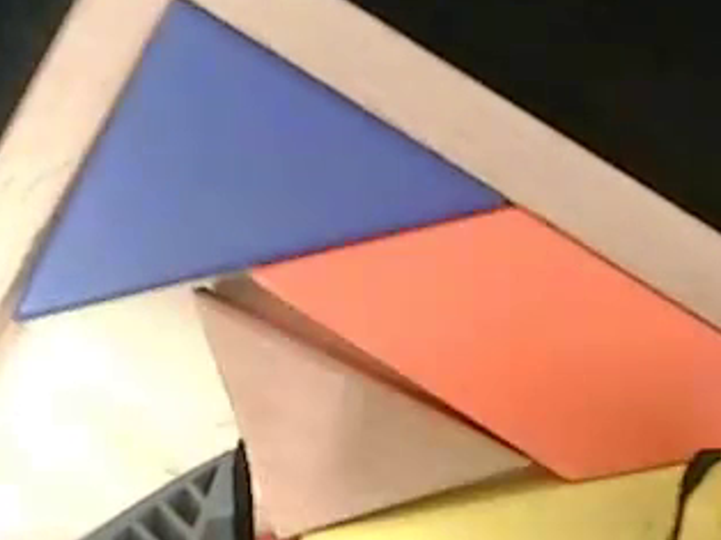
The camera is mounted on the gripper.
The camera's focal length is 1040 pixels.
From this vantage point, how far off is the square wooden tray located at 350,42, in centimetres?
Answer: 13.3
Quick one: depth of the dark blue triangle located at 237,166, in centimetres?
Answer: 13.9
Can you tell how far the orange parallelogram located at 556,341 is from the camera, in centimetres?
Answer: 13.6
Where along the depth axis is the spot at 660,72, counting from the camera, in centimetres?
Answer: 13.4
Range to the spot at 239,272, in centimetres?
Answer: 14.0
